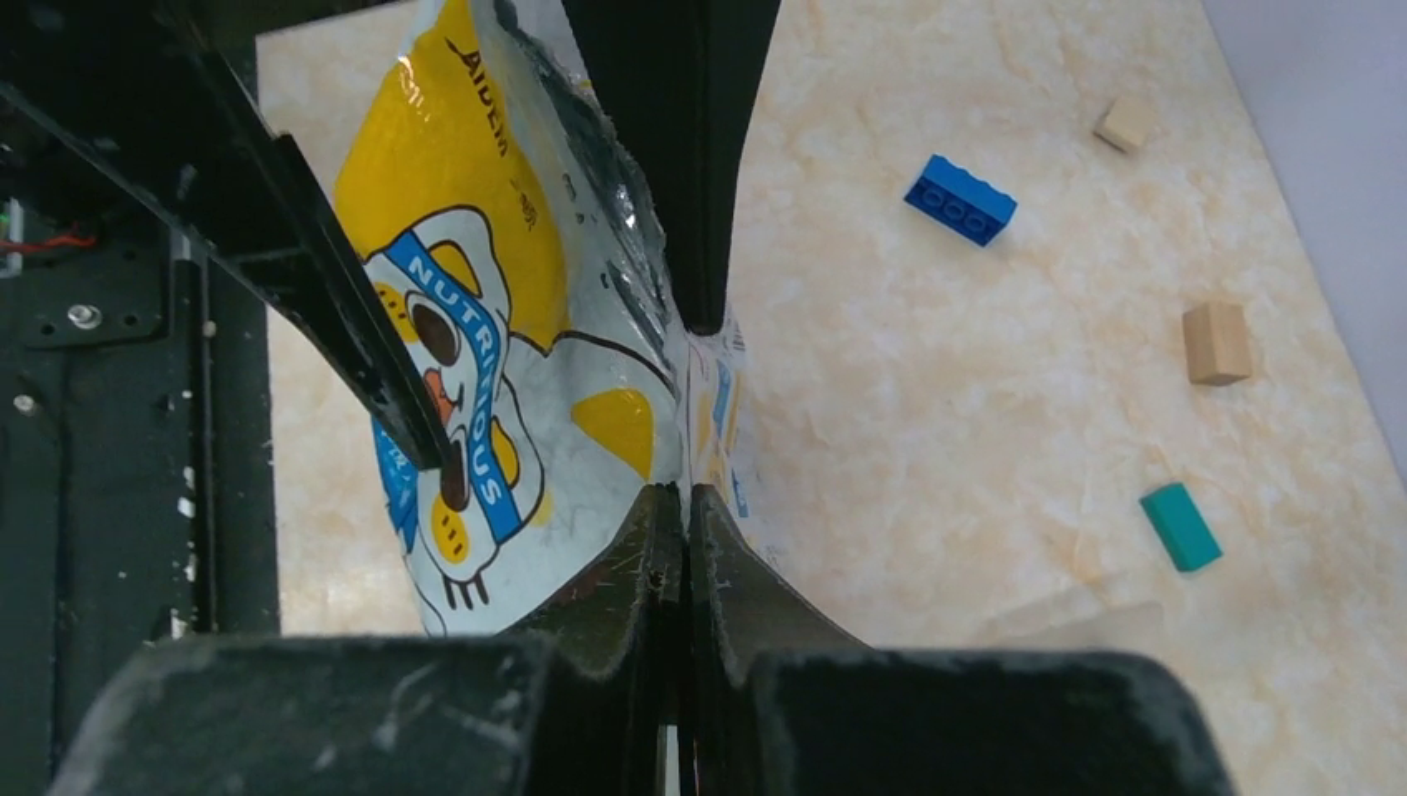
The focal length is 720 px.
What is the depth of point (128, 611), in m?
0.36
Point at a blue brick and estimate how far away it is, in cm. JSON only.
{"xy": [959, 199], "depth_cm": 45.6}
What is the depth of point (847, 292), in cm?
46.2
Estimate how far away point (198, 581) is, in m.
0.37
